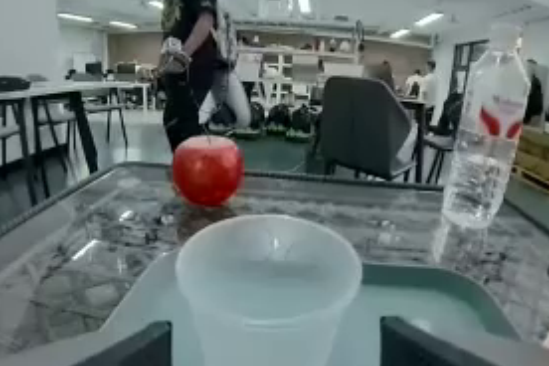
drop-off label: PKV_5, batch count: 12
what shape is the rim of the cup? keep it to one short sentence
the rim is round.
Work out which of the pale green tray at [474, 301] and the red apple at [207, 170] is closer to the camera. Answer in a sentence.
Of the pale green tray at [474, 301] and the red apple at [207, 170], nearest the camera position is the pale green tray.
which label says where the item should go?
it should go to PKV_5
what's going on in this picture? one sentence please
a gripper is close to a translucent white cup on a pale green tray, with a red fruit and a plastic bottle on the table and people and chairs in a room behind.
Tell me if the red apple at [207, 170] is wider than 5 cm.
Yep
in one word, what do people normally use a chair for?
sitting
